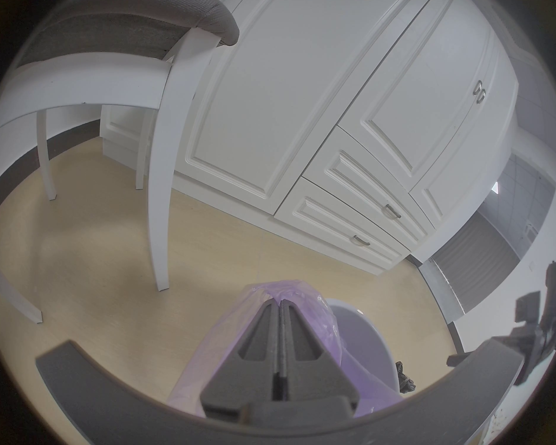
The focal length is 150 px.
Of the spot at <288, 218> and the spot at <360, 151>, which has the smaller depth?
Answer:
spot at <360, 151>
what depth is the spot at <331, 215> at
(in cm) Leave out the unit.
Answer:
55.2
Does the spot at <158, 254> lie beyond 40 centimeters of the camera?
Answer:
No.
